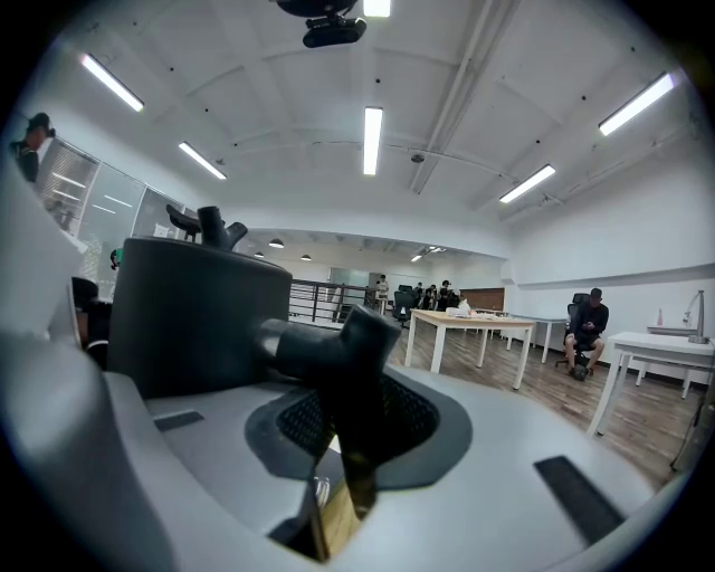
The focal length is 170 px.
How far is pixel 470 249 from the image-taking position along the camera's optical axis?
381.4cm

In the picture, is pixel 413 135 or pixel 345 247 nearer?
pixel 413 135

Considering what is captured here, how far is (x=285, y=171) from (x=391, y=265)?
4177 mm

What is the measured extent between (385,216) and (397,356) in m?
3.169

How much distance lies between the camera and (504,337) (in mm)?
3776

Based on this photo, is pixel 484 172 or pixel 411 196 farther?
pixel 411 196

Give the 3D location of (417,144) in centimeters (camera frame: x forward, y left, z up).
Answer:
(262.6, -110.8, 266.2)

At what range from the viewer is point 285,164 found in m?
3.524

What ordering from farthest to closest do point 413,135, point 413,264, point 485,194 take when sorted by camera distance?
1. point 413,264
2. point 485,194
3. point 413,135

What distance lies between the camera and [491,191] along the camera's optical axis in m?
3.134

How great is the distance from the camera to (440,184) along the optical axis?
3.513m

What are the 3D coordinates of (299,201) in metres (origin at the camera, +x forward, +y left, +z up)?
(4.051, 1.569, 2.132)

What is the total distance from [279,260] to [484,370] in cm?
643.3

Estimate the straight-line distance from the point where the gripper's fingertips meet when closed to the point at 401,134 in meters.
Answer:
3.744

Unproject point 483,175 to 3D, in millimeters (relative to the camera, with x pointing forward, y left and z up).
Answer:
(2813, -2675, 2317)

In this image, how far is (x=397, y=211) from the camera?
395.6cm

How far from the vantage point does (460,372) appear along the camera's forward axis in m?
1.946

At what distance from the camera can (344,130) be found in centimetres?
258.2

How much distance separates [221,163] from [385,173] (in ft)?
11.828

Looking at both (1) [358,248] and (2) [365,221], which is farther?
(1) [358,248]

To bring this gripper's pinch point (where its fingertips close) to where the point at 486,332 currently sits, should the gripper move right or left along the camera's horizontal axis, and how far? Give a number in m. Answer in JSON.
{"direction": "right", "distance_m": 1.892}

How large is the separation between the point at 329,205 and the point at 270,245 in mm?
3030

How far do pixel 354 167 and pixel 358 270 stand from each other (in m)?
3.086

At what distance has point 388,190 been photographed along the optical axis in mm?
3993

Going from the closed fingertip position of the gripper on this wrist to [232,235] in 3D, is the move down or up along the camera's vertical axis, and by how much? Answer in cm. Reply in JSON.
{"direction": "up", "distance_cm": 10.3}

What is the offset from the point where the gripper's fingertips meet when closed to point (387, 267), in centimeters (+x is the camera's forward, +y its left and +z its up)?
(534.2, -90.2, 54.9)

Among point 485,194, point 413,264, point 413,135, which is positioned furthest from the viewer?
point 413,264
